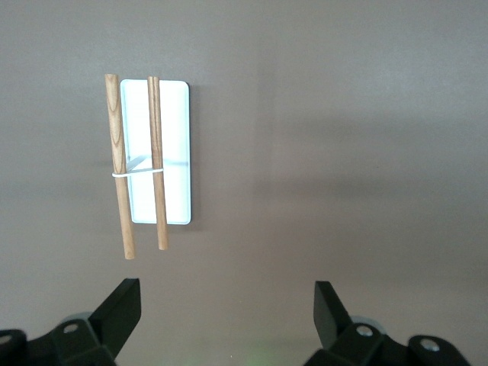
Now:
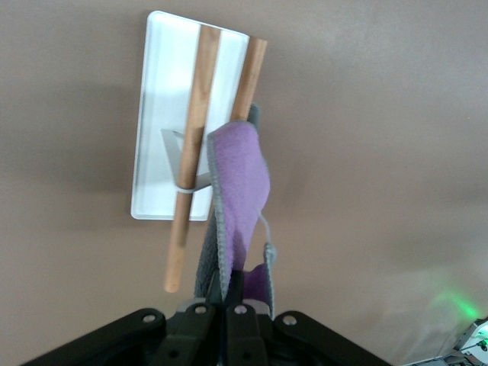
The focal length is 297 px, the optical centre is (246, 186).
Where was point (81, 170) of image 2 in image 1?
[97, 188]
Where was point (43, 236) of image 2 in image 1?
[79, 237]
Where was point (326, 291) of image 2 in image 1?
hidden
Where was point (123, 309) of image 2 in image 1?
hidden
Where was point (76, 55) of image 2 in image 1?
[86, 114]
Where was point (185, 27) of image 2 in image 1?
[143, 85]
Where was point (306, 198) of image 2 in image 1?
[275, 204]
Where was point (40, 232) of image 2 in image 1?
[77, 234]
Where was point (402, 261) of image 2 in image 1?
[428, 280]
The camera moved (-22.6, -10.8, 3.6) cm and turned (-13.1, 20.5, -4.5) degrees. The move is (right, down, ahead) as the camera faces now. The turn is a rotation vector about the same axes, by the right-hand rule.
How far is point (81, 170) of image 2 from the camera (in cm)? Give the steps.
Same point in image 1: (97, 188)
Lens distortion: small
Corrected for the turn = (97, 188) rotated by (13.1, -20.5, 4.5) degrees = (-81, 86)
Parallax in x = -81 - 81 = -162 px
Pixels from centre = -81 - 246 = -327 px
Depth = (focal length · move right - pixels from centre · move ahead) / parallax = (297 · (-22.6) - (-327) · 3.6) / (-162) = (-6712.2 - (-1177.2)) / (-162) = -5535 / (-162) = 34.2 cm
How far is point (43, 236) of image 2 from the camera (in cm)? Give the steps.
Same point in image 1: (79, 237)
Lens distortion: small
Corrected for the turn = (79, 237) rotated by (13.1, -20.5, 4.5) degrees = (-105, 151)
Parallax in x = -105 - 43 = -148 px
Pixels from centre = -105 - 246 = -351 px
Depth = (focal length · move right - pixels from centre · move ahead) / parallax = (297 · (-22.6) - (-351) · 3.6) / (-148) = (-6712.2 - (-1263.6)) / (-148) = -5448.6 / (-148) = 36.8 cm
